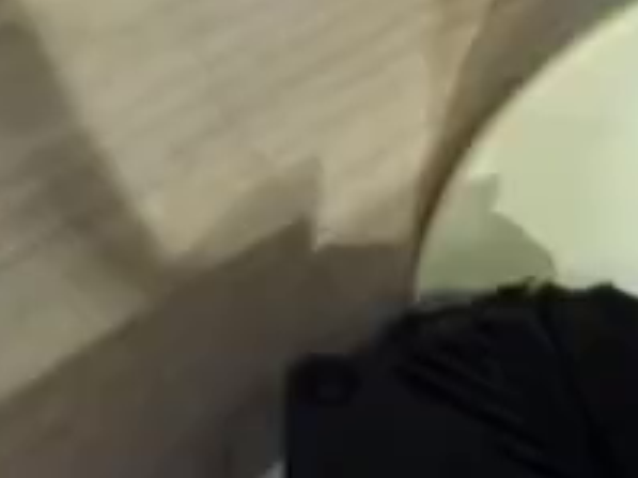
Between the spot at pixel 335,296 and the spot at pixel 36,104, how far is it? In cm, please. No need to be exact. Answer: Around 8 cm.
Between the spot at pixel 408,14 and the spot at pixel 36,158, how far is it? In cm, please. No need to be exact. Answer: Around 7 cm.
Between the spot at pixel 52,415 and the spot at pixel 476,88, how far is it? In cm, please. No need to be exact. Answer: Around 8 cm.
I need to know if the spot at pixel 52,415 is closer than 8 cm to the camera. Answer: No.
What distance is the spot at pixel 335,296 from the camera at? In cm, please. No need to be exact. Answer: Around 18 cm.
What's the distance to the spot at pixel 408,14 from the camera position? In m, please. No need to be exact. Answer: Around 0.16 m.
